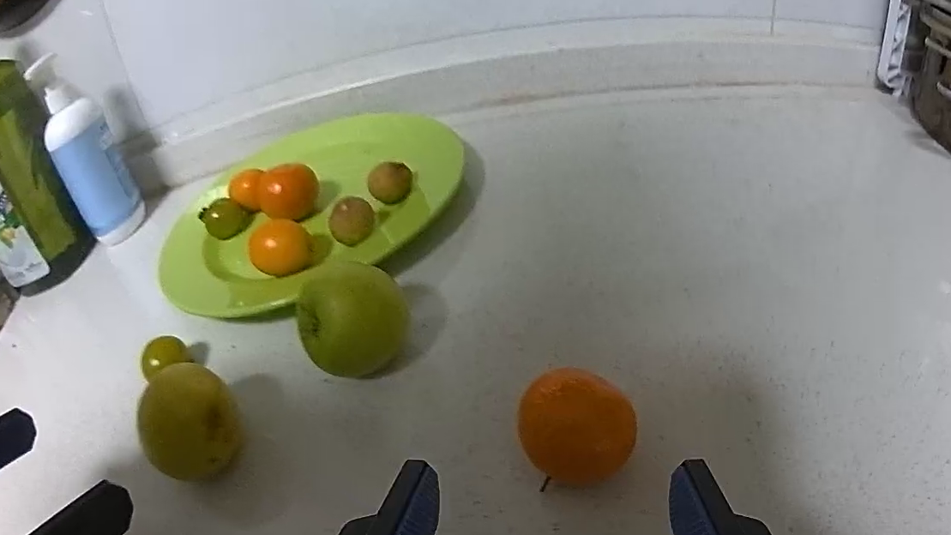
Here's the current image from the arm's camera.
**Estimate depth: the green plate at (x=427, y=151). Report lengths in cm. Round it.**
33

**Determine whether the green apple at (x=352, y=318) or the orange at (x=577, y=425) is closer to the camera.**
orange

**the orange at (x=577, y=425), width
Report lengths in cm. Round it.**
4

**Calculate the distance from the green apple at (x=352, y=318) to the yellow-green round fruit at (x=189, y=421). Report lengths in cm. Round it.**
8

